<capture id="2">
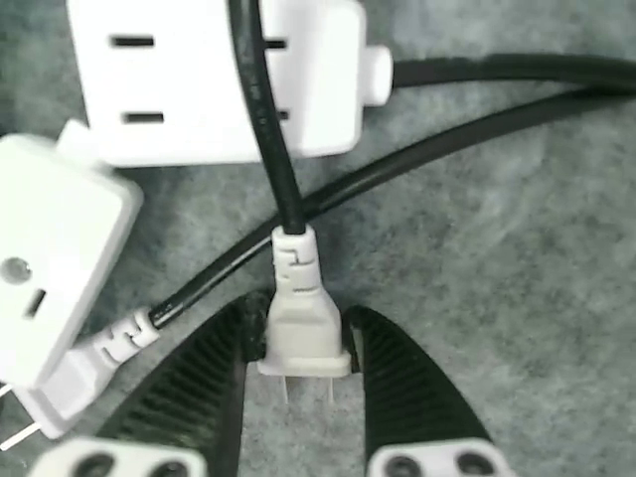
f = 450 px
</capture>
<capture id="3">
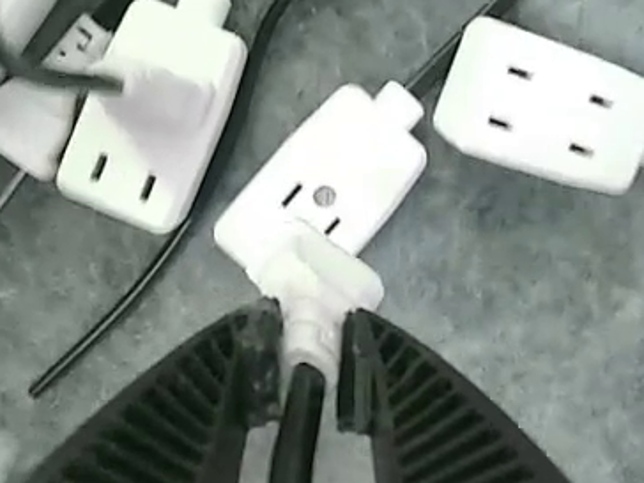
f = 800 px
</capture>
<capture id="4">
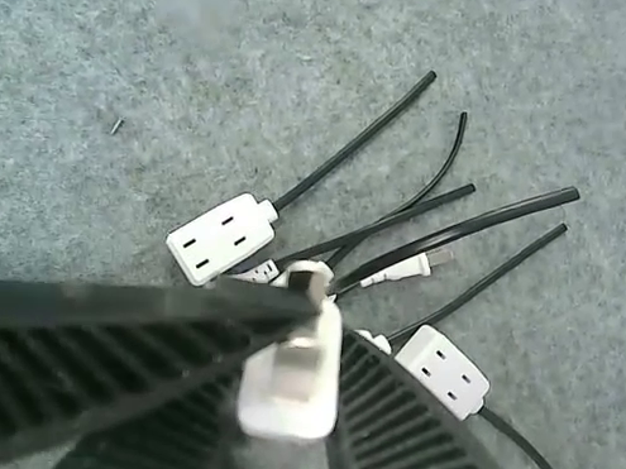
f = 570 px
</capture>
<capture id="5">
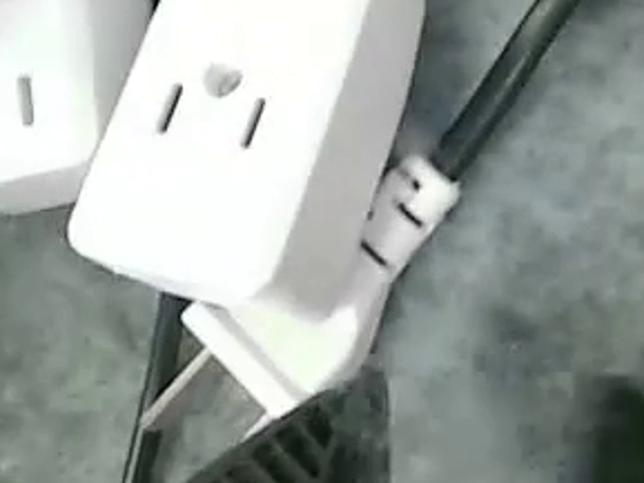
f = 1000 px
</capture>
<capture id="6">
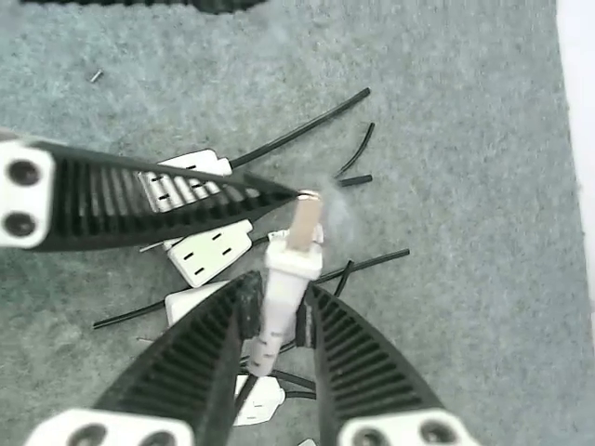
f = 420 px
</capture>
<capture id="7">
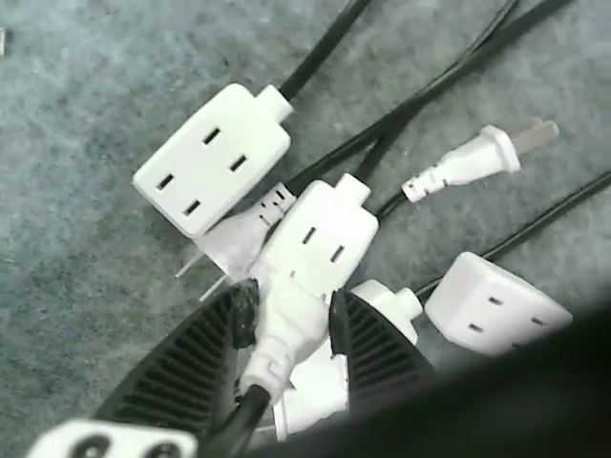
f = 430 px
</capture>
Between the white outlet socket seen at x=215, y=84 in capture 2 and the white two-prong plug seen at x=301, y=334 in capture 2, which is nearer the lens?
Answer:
The white outlet socket is in front.
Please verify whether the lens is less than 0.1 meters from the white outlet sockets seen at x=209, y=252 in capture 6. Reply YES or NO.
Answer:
NO
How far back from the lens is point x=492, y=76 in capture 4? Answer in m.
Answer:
Point x=492, y=76 in capture 4 sits about 0.348 meters away.
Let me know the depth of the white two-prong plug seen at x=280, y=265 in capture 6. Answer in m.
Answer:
About 0.107 meters.
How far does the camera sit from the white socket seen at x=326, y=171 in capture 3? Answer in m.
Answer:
Approximately 0.187 meters.
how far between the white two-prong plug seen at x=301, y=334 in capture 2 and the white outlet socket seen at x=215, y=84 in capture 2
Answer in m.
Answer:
Straight line: 0.062 meters.
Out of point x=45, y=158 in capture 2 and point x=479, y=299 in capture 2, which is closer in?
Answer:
Pretty sure it's point x=45, y=158 in capture 2.
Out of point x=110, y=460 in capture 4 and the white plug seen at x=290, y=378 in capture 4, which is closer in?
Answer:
Going with point x=110, y=460 in capture 4.
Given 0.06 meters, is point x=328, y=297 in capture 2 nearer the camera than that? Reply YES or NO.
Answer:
NO
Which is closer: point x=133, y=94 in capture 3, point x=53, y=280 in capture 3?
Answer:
That's point x=133, y=94 in capture 3.
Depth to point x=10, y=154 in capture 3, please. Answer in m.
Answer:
It's roughly 0.193 meters from the lens.
